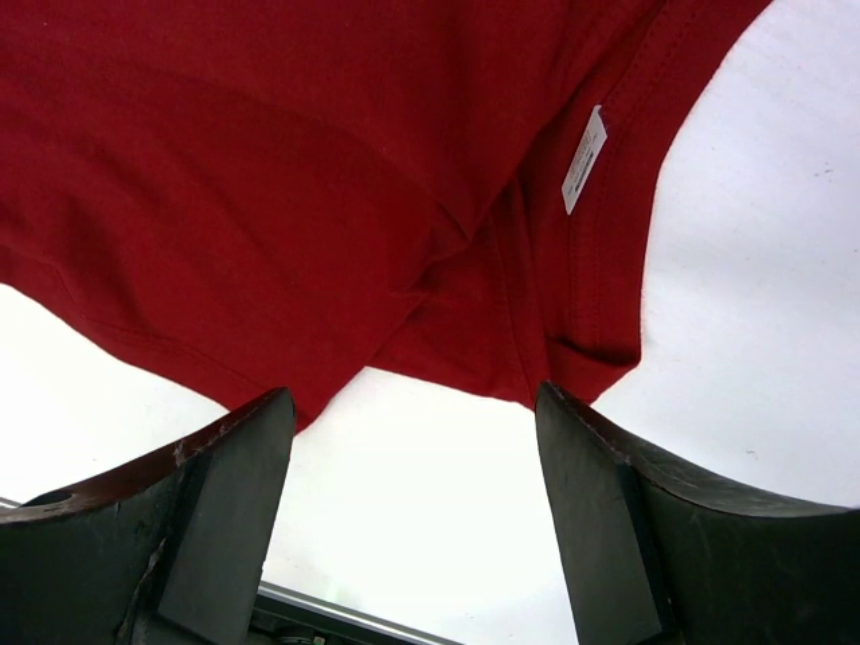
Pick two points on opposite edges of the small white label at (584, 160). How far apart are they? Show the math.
True span ≈ 2.9 cm
Opposite edges: (565, 207), (601, 120)
Span in the image = √((601 − 565)² + (207 − 120)²) = 94 px
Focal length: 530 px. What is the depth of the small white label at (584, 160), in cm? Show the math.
Distance from the camera = focal length × true span ÷ span in the image = 530 × 2.9 ÷ 94 = 16.4 cm
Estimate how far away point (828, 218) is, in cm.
17.3
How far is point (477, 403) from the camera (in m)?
0.24
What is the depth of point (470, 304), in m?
0.20
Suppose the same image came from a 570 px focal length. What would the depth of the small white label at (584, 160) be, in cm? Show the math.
Distance from the camera = focal length × true span ÷ span in the image = 570 × 2.9 ÷ 94 = 17.6 cm
